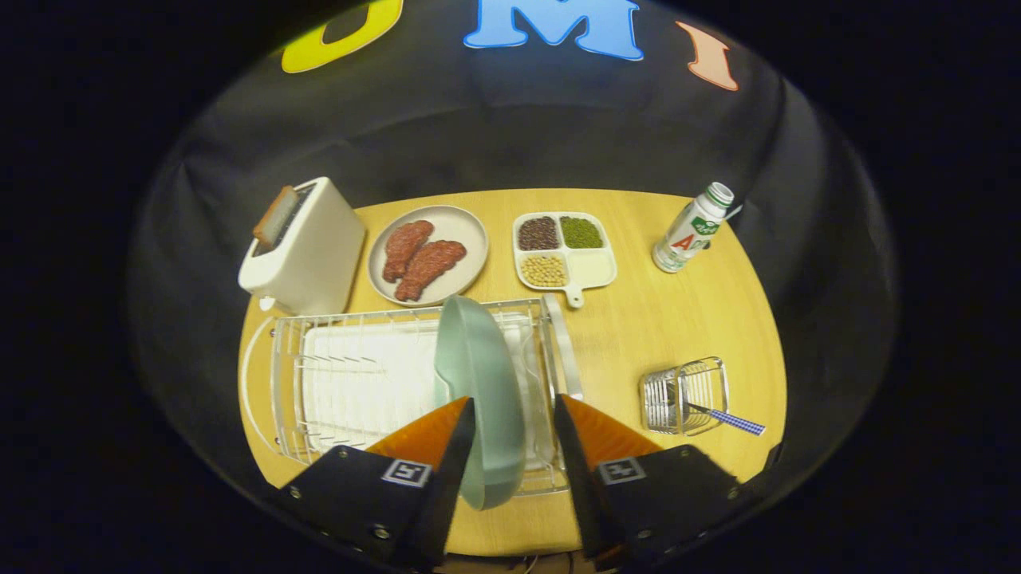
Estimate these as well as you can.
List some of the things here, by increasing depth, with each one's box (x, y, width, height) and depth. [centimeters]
- wire basket: [640, 356, 89, 80]; 25.4 cm
- white toaster: [238, 177, 128, 138]; 26.6 cm
- white bottle: [652, 183, 82, 90]; 29.5 cm
- metal dish rack: [269, 296, 312, 200]; 30.2 cm
- white divided plate: [512, 211, 105, 98]; 38.8 cm
- white divided plate: [367, 205, 122, 102]; 43.6 cm

